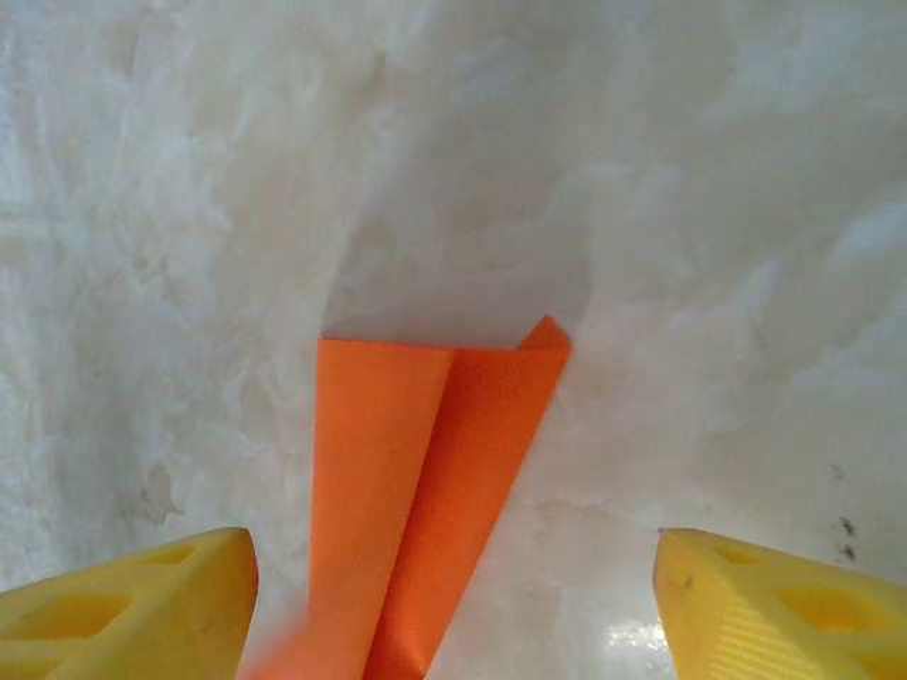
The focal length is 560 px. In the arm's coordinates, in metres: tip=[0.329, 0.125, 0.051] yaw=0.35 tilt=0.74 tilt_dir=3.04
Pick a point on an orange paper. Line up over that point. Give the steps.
Orange paper: pixel (423, 431)
Going straight down, the gripper lands at: (572, 482)
Error right in the image ≈ -0.041 m
Error up in the image ≈ 0.005 m
Image right, in the arm's axes = (cos(yaw), sin(yaw)) = (cos(0.35), sin(0.35)) = (0.939, 0.343)
Image up, in the arm's axes = (-sin(yaw), cos(yaw)) = (-0.343, 0.939)
Move = error right * image right + error up * image up = -0.041 * (0.939, 0.343) + 0.005 * (-0.343, 0.939) = (-0.040, -0.009) m
Goal = tip + move = (0.329, 0.125) + (-0.040, -0.009) = (0.289, 0.116) m
Distance to move = sqrt((-0.040)^2 + (-0.009)^2) = 0.041 m
Lined up before moving (within 0.02 m)? 0.041 >= 0.02, so no
